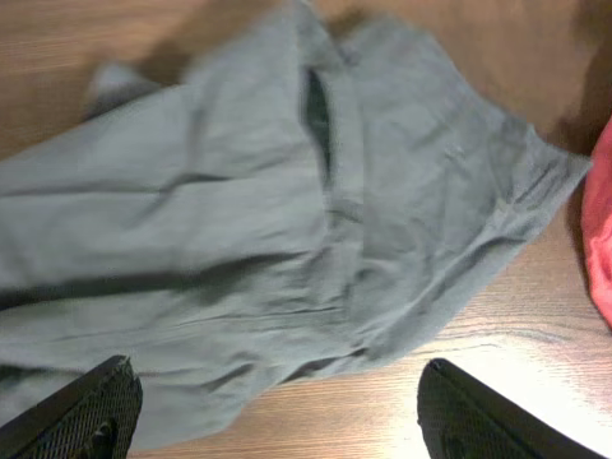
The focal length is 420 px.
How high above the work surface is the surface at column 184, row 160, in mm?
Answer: 45 mm.
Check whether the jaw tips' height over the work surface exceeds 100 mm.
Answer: Yes.
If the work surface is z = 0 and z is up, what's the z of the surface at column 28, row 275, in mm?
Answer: 49 mm.
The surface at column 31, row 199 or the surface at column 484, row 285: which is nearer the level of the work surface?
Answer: The surface at column 484, row 285.
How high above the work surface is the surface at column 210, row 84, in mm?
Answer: 45 mm.
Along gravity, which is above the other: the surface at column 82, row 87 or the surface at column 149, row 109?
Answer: The surface at column 149, row 109.
